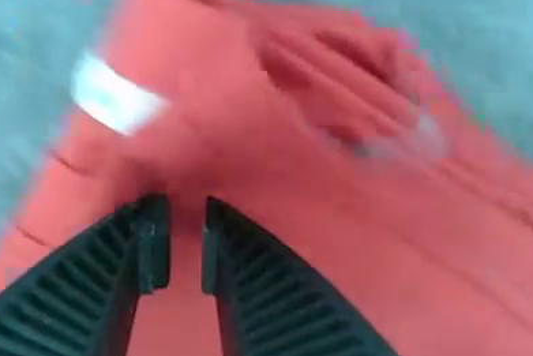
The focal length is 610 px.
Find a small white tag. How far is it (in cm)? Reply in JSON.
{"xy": [109, 97], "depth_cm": 13.0}
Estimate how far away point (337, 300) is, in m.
0.099
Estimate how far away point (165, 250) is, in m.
0.123
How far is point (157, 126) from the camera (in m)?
0.129
